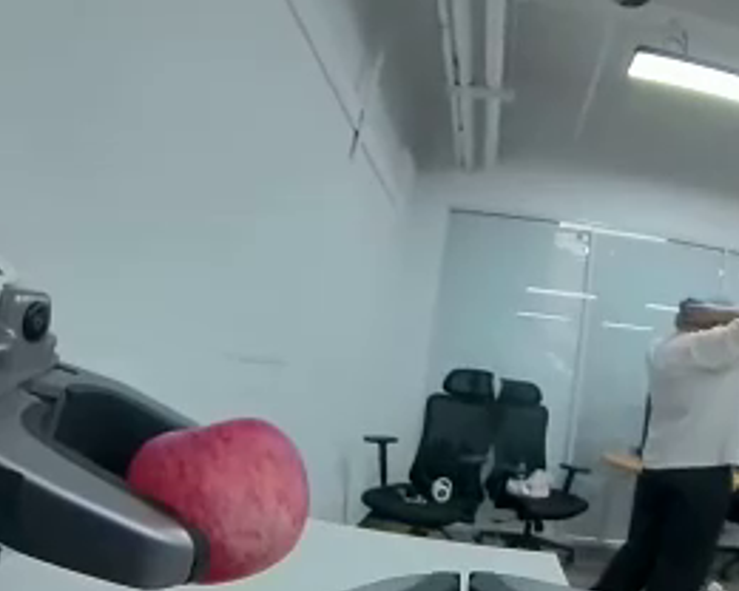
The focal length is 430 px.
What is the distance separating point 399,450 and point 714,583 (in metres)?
2.096

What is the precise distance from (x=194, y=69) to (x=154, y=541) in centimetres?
106.9

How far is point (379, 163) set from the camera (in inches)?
90.42

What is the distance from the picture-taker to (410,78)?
2.622 metres

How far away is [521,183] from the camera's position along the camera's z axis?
2971mm

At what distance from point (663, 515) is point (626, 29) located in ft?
9.341

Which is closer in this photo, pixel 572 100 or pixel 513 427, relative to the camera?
pixel 513 427

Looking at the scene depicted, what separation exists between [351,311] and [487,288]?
1210mm

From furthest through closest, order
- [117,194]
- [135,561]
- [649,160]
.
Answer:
[649,160] → [117,194] → [135,561]

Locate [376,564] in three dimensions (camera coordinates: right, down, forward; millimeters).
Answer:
(-6, 460, 663)

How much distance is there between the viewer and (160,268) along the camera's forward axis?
947 mm

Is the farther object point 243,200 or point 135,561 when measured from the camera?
point 243,200

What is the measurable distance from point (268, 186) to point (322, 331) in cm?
68.2

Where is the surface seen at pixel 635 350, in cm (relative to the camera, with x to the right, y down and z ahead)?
(180.8, 35.0, 254.9)

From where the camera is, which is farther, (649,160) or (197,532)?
(649,160)

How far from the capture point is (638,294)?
2.615 meters

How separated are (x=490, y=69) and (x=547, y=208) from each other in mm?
1182

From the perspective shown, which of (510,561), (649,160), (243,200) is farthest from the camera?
(649,160)

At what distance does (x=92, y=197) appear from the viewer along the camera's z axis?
2.489 feet

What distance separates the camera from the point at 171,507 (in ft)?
0.460

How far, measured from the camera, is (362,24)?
177.5 cm

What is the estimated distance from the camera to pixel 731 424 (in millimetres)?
1165

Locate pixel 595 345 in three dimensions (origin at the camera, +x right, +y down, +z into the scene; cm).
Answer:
(152.8, 31.8, 263.5)
